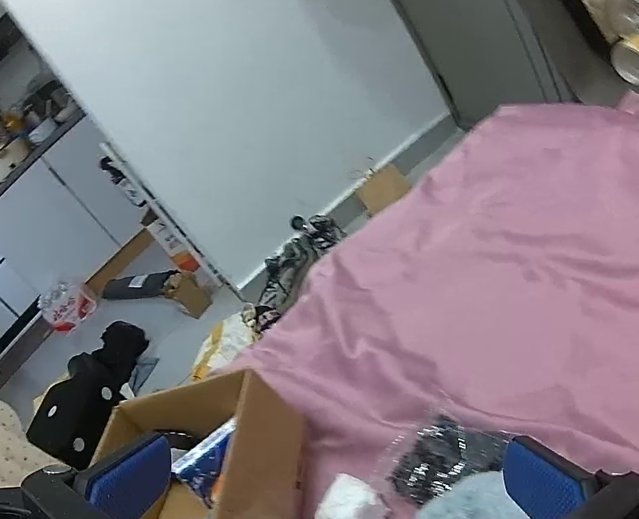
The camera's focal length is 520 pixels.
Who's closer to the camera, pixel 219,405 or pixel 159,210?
pixel 219,405
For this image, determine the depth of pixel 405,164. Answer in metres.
1.56 m
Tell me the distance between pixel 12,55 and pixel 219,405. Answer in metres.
2.67 m
